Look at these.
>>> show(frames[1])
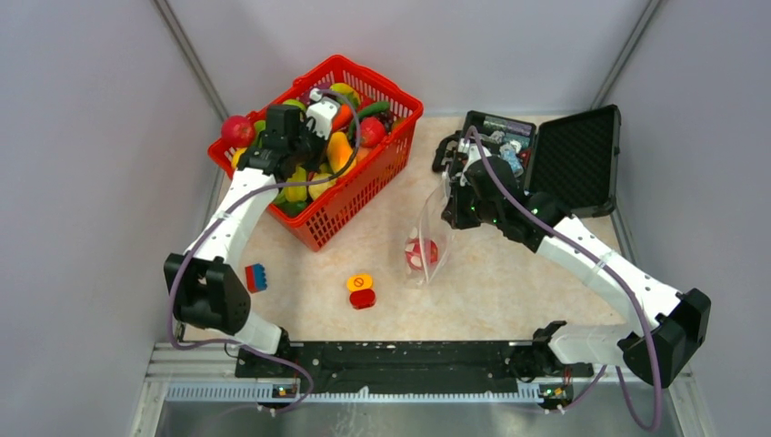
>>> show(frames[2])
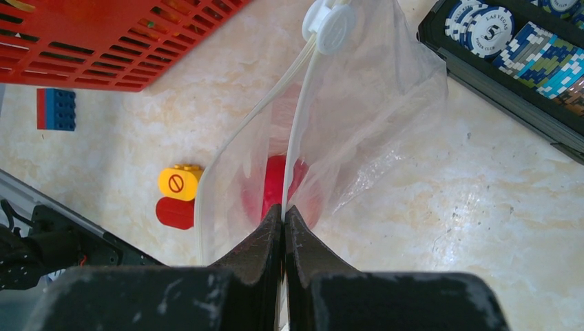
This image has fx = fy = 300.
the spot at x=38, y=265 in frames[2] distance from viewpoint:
407 mm.
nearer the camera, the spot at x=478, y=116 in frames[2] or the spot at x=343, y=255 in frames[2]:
The spot at x=478, y=116 in frames[2].
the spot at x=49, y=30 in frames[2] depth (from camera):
249 mm.
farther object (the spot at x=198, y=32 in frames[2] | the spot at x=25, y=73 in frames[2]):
The spot at x=198, y=32 in frames[2].
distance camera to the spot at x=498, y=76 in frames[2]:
249 mm.
